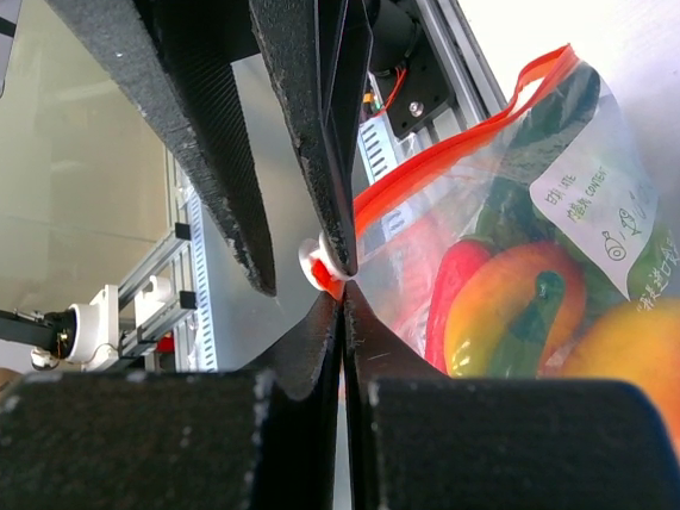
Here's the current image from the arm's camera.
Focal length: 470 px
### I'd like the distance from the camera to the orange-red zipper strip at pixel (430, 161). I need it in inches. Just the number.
8.0

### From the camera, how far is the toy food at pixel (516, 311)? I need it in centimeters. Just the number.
20.6

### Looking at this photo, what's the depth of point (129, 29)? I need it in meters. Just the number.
0.100

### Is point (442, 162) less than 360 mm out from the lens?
yes

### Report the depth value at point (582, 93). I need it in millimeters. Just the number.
236

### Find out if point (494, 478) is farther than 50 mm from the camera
no

